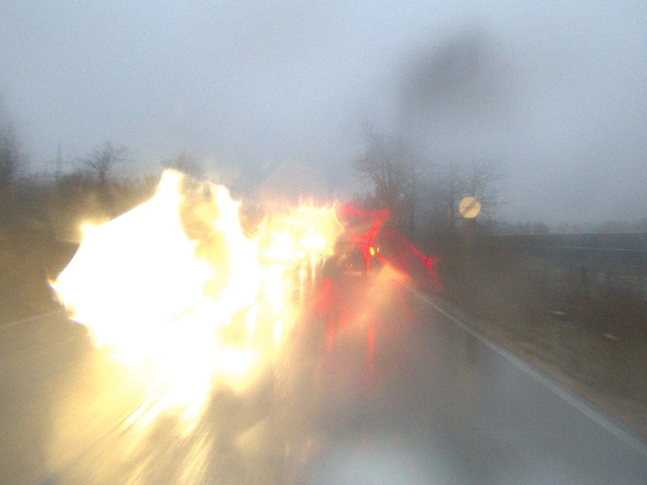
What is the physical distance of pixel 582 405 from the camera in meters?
6.67

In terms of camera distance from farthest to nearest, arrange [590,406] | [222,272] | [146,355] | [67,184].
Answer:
[67,184] → [222,272] → [146,355] → [590,406]

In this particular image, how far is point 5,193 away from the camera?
73.4ft

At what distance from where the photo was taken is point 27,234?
22646mm

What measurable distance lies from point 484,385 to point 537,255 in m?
5.72

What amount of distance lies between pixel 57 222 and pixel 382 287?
1318cm

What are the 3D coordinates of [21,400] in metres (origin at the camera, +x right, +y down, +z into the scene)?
(-2.77, 1.38, 6.61)

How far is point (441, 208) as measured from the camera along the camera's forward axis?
62.5 feet

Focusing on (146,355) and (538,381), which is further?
(146,355)

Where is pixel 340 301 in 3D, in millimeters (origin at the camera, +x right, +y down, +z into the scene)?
(465, 1527, 19228)

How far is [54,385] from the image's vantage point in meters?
7.30

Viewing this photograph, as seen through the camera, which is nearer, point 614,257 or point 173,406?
point 173,406

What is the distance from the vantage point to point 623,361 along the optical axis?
8.97 metres

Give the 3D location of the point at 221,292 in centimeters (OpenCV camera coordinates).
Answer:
(-241, 114, 1690)

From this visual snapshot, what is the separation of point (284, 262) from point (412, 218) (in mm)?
22802

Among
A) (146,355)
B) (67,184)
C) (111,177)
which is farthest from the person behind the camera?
(111,177)

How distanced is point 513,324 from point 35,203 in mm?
18265

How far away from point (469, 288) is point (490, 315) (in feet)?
16.6

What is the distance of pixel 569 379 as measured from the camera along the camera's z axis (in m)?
7.81

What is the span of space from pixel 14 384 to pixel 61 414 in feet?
5.24

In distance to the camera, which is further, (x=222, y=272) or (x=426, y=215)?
(x=426, y=215)

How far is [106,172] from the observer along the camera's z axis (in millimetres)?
32580

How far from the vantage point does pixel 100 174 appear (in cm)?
3351
